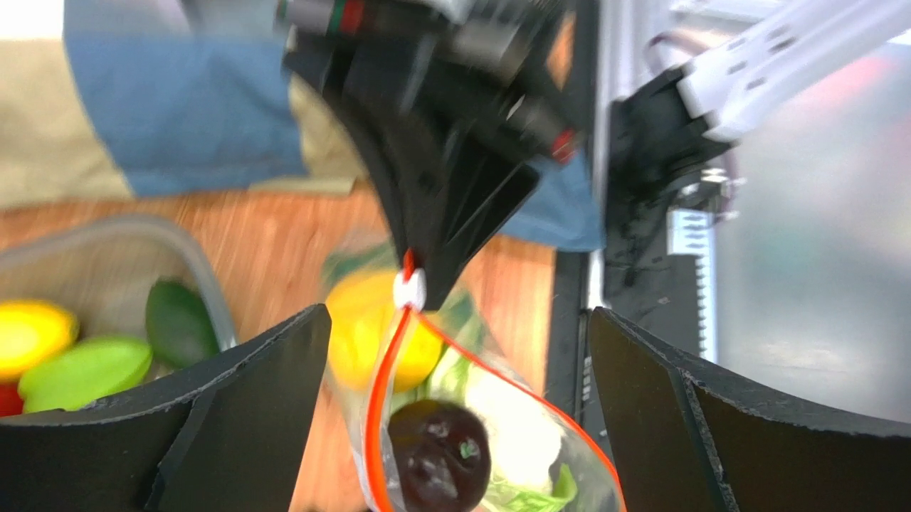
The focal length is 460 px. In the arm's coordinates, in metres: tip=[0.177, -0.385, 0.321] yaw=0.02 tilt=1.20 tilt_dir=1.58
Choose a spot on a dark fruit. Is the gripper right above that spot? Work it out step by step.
Dark fruit: at (438, 434)
Where the gripper would land: (452, 382)
Gap right in the image ≈ -0.008 m
Gap up in the image ≈ -0.040 m
Image right, in the arm's axes = (cos(yaw), sin(yaw)) = (cos(0.02), sin(0.02)) = (1.000, 0.020)
Image up, in the arm's axes = (-sin(yaw), cos(yaw)) = (-0.020, 1.000)
Move = gap right × image right + gap up × image up = -0.008 × (1.000, 0.020) + (-0.040) × (-0.020, 1.000) = (-0.007, -0.040) m
New position = tip + move = (0.177, -0.385) + (-0.007, -0.040) = (0.170, -0.425) m
Distance to move = √((-0.007)² + (-0.040)²) = 0.041 m
Lined up (within 0.02 m)? 0.041 ≥ 0.02, so no
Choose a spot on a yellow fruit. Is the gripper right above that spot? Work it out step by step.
Yellow fruit: at (39, 328)
Where the gripper would land: (452, 382)
Gap right in the image ≈ -0.348 m
Gap up in the image ≈ 0.035 m
Image right, in the arm's axes = (cos(yaw), sin(yaw)) = (cos(0.02), sin(0.02)) = (1.000, 0.020)
Image up, in the arm's axes = (-sin(yaw), cos(yaw)) = (-0.020, 1.000)
Move = gap right × image right + gap up × image up = -0.348 × (1.000, 0.020) + 0.035 × (-0.020, 1.000) = (-0.349, 0.028) m
New position = tip + move = (0.177, -0.385) + (-0.349, 0.028) = (-0.172, -0.357) m
Distance to move = √((-0.349)² + 0.028²) = 0.350 m
Lined up (within 0.02 m)? 0.350 ≥ 0.02, so no
